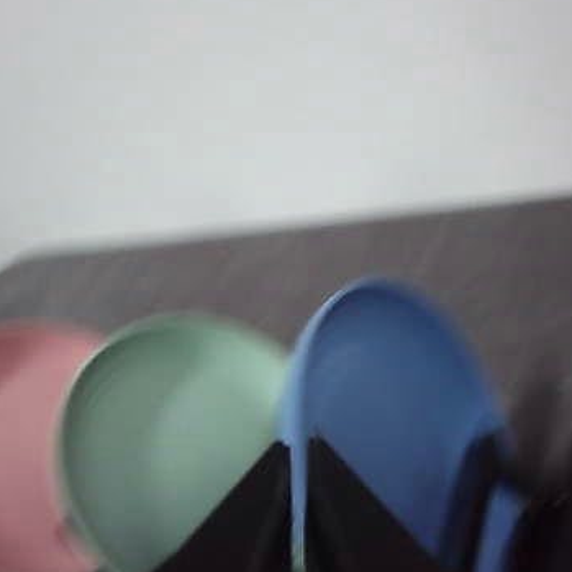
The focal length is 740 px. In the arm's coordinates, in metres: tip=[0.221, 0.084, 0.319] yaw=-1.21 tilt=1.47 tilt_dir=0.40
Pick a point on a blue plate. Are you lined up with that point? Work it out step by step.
Blue plate: pixel (389, 387)
Spot straight below the gripper: below the image
Error right in the image ≈ -0.007 m
Error up in the image ≈ 0.234 m
Image right, in the arm's axes = (cos(yaw), sin(yaw)) = (cos(-1.21), sin(-1.21)) = (0.353, -0.936)
Image up, in the arm's axes = (-sin(yaw), cos(yaw)) = (0.936, 0.353)
Move = error right × image right + error up × image up = -0.007 × (0.353, -0.936) + 0.234 × (0.936, 0.353) = (0.217, 0.089) m
New position = tip + move = (0.221, 0.084) + (0.217, 0.089) = (0.438, 0.173) m
Length of the move = √(0.217² + 0.089²) = 0.235 m
Lined up (within 0.02 m)? 0.235 ≥ 0.02, so no
